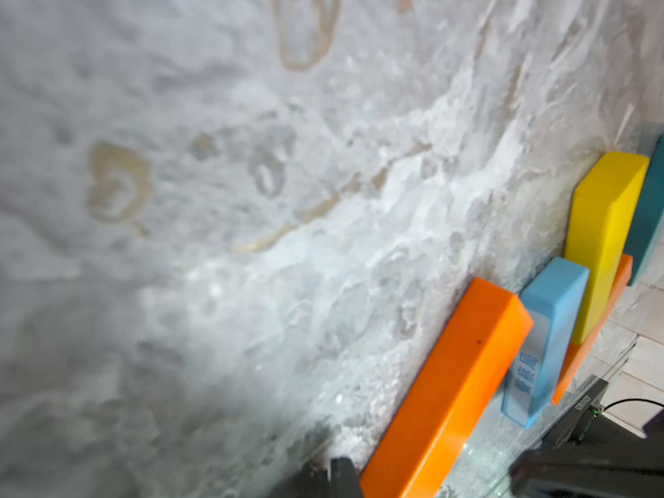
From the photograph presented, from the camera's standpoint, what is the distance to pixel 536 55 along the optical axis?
0.094 meters

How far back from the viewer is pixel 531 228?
13.0cm

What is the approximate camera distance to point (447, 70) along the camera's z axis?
7.4 centimetres

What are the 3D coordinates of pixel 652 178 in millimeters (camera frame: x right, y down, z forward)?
(185, -37, 210)

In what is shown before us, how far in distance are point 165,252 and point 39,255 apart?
0.044 feet

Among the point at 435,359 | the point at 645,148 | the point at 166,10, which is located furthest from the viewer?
the point at 645,148

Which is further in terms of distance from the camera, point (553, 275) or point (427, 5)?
point (553, 275)

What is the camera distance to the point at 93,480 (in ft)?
0.171

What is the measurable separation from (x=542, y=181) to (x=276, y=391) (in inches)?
4.25

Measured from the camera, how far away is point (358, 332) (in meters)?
0.083

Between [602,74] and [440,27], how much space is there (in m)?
0.090

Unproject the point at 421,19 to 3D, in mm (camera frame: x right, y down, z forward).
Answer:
(16, -37, 65)

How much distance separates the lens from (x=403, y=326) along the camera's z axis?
96 millimetres

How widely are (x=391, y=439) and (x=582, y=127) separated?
0.119 meters

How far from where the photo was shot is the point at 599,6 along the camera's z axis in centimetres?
10.6

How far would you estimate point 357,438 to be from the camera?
0.329 ft

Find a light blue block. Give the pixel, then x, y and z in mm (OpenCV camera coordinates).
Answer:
[545,338], at (87, 35, 144)

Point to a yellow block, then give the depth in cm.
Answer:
[604, 239], 14.4 cm

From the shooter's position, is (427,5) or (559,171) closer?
(427,5)
